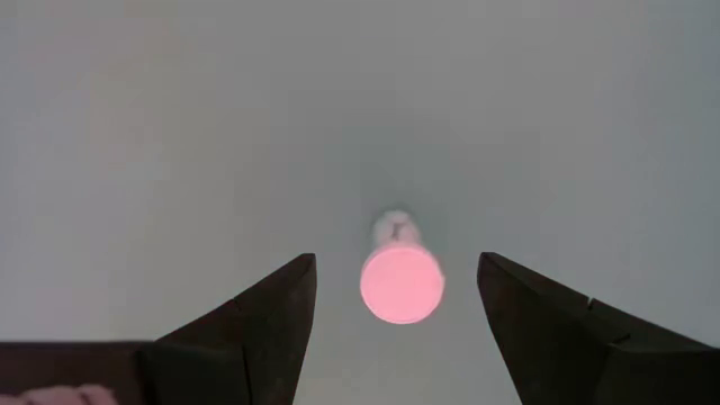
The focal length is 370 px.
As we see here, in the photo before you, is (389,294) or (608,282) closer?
(389,294)

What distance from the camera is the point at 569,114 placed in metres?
0.154

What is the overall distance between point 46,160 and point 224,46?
0.102 metres

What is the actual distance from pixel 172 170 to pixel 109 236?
0.049 metres

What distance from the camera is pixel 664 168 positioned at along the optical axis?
0.517 feet

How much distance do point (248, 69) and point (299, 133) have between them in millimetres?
35

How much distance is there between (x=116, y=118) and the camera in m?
0.164

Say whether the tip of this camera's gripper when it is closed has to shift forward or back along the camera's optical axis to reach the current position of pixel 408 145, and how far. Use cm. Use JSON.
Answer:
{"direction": "forward", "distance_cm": 5.2}

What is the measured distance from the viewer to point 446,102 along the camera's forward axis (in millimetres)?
156

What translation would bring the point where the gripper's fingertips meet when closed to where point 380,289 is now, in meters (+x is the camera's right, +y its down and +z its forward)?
(-0.005, 0.007, 0.002)

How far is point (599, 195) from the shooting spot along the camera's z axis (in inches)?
6.36

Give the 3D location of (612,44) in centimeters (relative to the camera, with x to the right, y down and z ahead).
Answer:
(10.3, -6.5, 14.8)

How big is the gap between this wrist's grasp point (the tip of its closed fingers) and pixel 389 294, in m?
0.009

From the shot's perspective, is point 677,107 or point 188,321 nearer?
point 677,107

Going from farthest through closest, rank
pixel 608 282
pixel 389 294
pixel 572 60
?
1. pixel 608 282
2. pixel 572 60
3. pixel 389 294

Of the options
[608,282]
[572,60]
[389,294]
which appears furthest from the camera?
[608,282]

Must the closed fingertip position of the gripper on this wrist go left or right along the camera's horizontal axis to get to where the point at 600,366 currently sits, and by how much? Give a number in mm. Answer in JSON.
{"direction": "right", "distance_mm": 29}

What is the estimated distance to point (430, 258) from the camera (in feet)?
0.358

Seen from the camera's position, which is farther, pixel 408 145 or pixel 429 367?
pixel 429 367

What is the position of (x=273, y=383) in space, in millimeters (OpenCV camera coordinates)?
(-17, 35, 71)

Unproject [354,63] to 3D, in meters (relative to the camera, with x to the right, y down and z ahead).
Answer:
(-0.003, -0.060, 0.154)

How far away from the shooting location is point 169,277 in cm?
18.1

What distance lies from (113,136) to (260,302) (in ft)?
0.467

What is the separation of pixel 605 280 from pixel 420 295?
0.115 meters

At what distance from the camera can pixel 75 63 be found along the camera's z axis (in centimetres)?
16.0

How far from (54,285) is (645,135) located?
0.952ft

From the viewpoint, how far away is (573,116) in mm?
155
